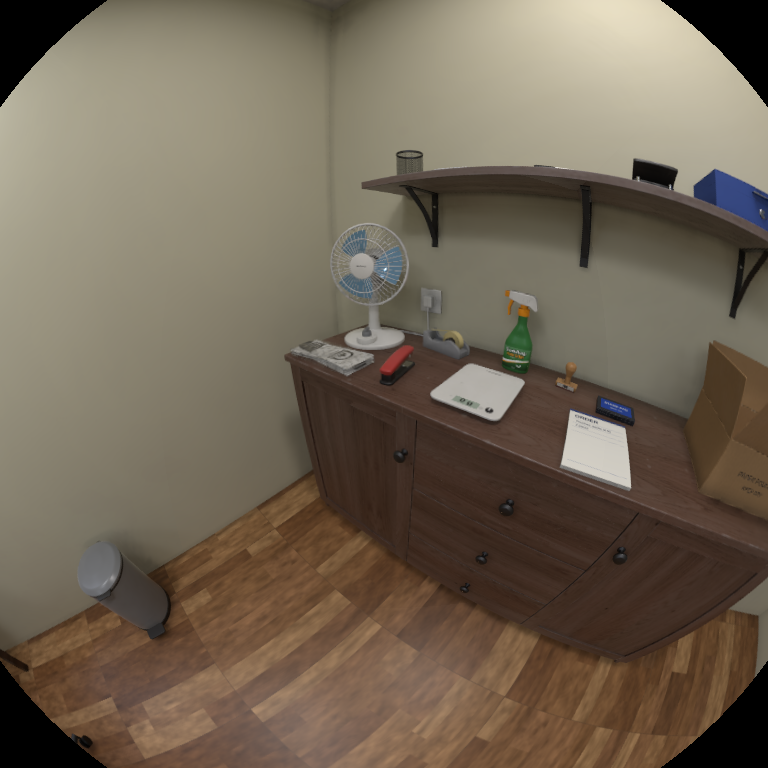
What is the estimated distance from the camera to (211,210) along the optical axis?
72.0 centimetres

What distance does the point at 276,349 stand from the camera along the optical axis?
3.708 feet

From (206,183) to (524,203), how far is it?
1008 mm

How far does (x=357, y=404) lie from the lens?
749 millimetres

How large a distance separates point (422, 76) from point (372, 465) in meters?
1.346

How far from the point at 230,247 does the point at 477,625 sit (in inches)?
64.34

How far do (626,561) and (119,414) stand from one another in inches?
58.09

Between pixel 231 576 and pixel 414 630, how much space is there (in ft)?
2.554

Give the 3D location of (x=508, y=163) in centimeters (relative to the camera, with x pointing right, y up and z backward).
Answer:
(35.6, 63.1, -59.0)

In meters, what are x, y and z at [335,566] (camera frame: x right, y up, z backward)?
(-0.201, -0.756, -1.004)

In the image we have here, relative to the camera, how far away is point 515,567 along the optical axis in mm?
586

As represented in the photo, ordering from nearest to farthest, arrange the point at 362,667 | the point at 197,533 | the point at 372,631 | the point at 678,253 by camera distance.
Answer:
the point at 678,253 < the point at 362,667 < the point at 372,631 < the point at 197,533

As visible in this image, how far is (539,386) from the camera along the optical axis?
2.227 ft

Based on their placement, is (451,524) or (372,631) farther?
(372,631)

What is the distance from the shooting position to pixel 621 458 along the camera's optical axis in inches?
16.02

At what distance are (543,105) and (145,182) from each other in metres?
1.193

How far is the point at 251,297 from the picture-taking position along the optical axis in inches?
38.08

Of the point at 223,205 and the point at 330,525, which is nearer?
the point at 223,205

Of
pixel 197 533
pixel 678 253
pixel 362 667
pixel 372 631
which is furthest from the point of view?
pixel 197 533

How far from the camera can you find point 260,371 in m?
1.100

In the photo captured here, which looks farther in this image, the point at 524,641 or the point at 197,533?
the point at 197,533

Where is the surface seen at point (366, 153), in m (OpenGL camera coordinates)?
(-0.068, 0.896, -0.855)

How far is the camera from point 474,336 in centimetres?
91.3
